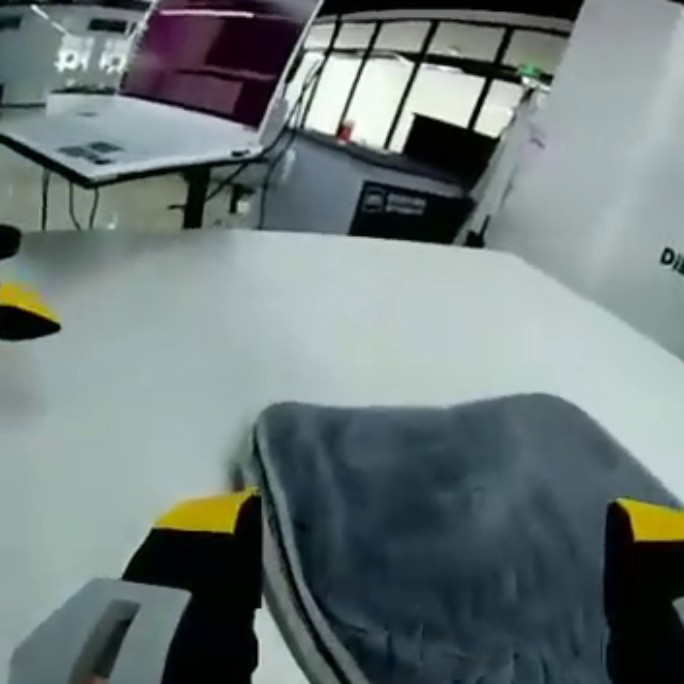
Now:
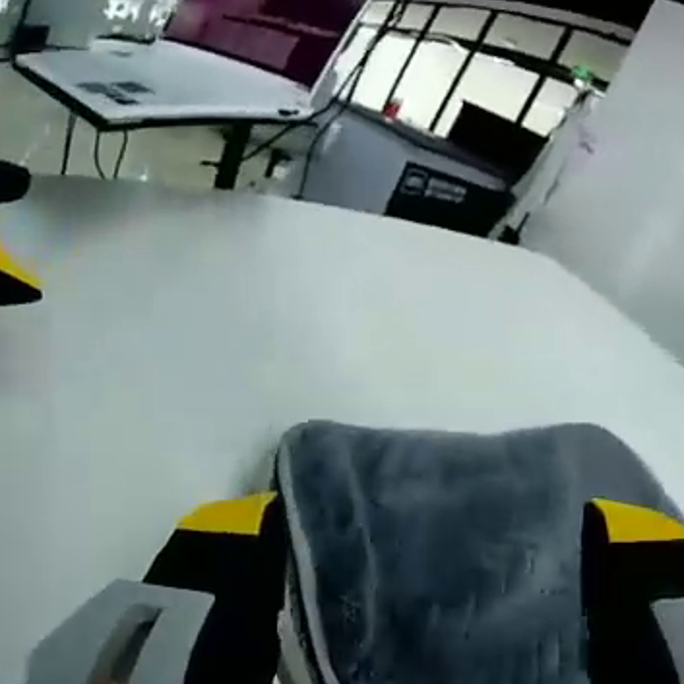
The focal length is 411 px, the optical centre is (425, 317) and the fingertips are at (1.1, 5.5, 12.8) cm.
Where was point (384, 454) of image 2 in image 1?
[348, 426]
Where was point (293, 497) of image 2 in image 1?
[269, 456]
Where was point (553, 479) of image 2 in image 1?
[505, 441]
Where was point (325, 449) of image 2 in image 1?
[295, 424]
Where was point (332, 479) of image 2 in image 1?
[301, 445]
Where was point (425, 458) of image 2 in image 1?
[385, 428]
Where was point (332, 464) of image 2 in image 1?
[301, 435]
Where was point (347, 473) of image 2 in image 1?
[315, 442]
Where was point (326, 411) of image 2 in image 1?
[295, 397]
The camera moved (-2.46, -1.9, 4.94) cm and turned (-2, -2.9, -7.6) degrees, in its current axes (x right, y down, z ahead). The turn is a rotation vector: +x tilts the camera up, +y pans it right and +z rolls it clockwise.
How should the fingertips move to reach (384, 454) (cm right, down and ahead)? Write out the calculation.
Match in image 1: (348, 426)
Lens distortion: small
With the camera's turn undone = (348, 426) rotated by (2, 2.9, 7.6) degrees = (357, 400)
Shift in y = 400 − 454 = -54 px
Pixels from centre = 400 − 317 = 83 px
Depth = (focal length × move down − pixels from centre × move ahead) / shift = (411 × (-1.9) − 83 × 4.94) / (-54) = (-780.9 − 410.02) / (-54) = -1190.92 / (-54) = 22.1 cm
Right of the camera ≈ -2.3 cm
Down from the camera ≈ 7.7 cm
Offset = (right, down, depth) − fingertips = (-2.3, 7.7, 22.1) − (1.1, 5.5, 12.8) = (-3.4, 2.2, 9.3) cm
Between the fingers? no
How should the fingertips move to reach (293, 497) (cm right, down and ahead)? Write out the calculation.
Match in image 1: (269, 456)
Lens distortion: noticeable, but triangulation still works here
With the camera's turn undone = (269, 456) rotated by (2, 2.9, 7.6) degrees = (278, 418)
Shift in y = 418 − 497 = -79 px
Pixels from centre = 418 − 317 = 101 px
Depth = (focal length × move down − pixels from centre × move ahead) / shift = (411 × (-1.9) − 101 × 4.94) / (-79) = (-780.9 − 498.94) / (-79) = -1279.84 / (-79) = 16.2 cm
Right of the camera ≈ -5.8 cm
Down from the camera ≈ 7.9 cm
Offset = (right, down, depth) − fingertips = (-5.8, 7.9, 16.2) − (1.1, 5.5, 12.8) = (-6.9, 2.4, 3.4) cm
Between the fingers? no
